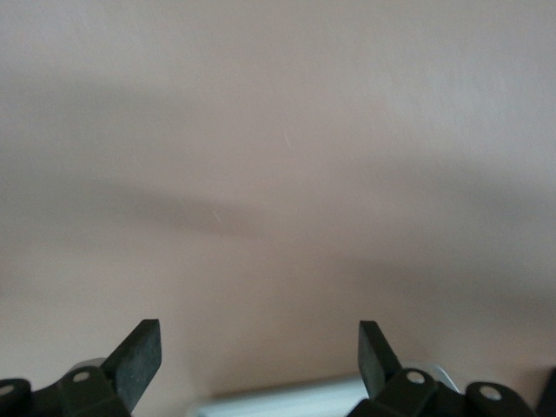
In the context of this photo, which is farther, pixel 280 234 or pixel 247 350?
pixel 247 350

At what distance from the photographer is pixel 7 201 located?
0.30 meters

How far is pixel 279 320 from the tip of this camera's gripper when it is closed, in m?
0.20

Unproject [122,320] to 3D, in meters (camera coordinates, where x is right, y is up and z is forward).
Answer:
(-0.165, -0.113, 0.350)

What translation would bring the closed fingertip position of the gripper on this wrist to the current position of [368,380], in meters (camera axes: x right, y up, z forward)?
(0.045, -0.005, -0.032)

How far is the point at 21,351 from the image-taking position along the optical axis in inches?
14.15

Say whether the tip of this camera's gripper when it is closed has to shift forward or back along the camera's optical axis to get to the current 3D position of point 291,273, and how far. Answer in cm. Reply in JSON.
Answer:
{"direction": "forward", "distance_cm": 17.2}

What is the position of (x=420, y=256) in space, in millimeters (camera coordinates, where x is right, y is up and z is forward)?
(140, -44, 334)

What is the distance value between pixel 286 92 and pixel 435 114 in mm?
131

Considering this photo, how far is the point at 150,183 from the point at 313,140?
15.1 centimetres

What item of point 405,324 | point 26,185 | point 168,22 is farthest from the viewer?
point 405,324

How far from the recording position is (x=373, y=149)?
0.980 feet

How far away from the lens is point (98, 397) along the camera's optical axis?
0.10m

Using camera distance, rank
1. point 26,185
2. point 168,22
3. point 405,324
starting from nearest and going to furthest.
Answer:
1. point 168,22
2. point 26,185
3. point 405,324

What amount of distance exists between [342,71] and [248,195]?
13.4 cm

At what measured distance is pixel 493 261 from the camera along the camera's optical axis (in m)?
0.34

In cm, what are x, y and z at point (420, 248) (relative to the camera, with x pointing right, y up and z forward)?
(13.8, -3.5, 33.1)

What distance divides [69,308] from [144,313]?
77 millimetres

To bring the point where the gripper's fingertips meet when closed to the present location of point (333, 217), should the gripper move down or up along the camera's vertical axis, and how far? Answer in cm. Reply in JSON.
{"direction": "up", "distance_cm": 5.7}

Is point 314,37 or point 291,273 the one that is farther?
point 291,273

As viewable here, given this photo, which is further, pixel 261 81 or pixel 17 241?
pixel 17 241

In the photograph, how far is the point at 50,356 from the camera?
0.36 m

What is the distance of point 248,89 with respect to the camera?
0.28 m

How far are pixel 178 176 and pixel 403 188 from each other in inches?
8.10

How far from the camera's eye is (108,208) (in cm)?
31.0

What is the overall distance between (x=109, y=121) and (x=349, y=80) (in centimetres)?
20.6

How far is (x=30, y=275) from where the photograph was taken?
13.02 inches
